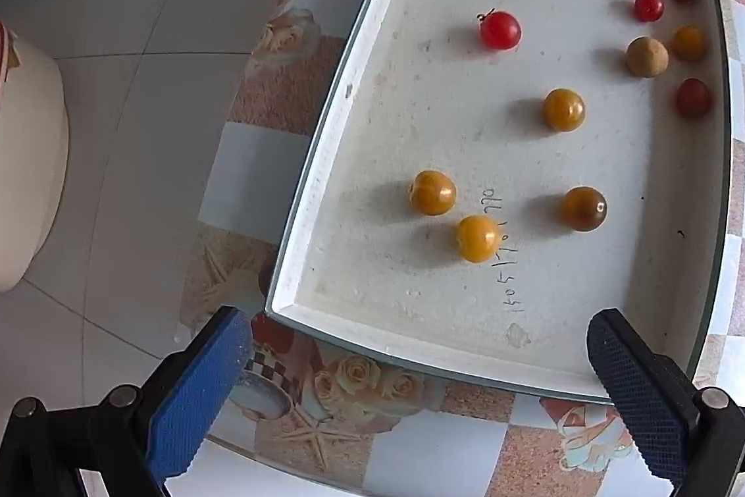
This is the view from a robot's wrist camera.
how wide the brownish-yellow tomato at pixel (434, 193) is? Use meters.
0.021 m
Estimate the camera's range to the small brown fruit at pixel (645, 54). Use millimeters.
191 mm
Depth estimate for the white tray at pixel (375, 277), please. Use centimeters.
19.9 cm
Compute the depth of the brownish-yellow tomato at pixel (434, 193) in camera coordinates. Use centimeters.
18.6 cm
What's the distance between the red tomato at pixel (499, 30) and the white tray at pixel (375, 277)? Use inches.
5.6 in
